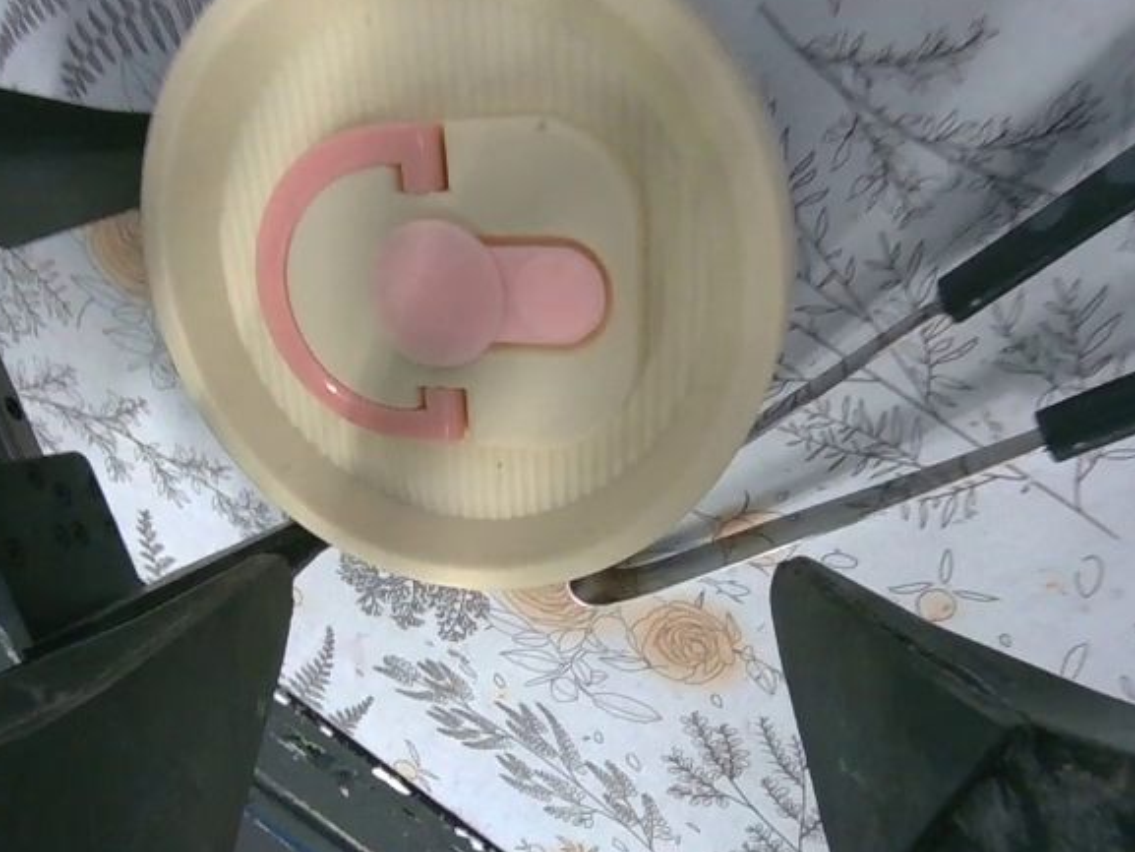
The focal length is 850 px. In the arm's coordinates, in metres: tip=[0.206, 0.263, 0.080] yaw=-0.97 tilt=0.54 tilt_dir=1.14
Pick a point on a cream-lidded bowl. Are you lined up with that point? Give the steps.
Cream-lidded bowl: pixel (473, 223)
Spot straight below the gripper: (541, 556)
Error right in the picture ≈ -0.011 m
Error up in the picture ≈ 0.058 m
Picture right, in the arm's axes = (cos(yaw), sin(yaw)) = (cos(-0.97), sin(-0.97)) = (0.565, -0.825)
Picture up, in the arm's axes = (-sin(yaw), cos(yaw)) = (0.825, 0.565)
Move = error right · picture right + error up · picture up = -0.011 · (0.565, -0.825) + 0.058 · (0.825, 0.565) = (0.042, 0.042) m
New position = tip + move = (0.206, 0.263) + (0.042, 0.042) = (0.248, 0.305) m
Length of the move = √(0.042² + 0.042²) = 0.059 m
Lined up (within 0.02 m)? 0.059 ≥ 0.02, so no
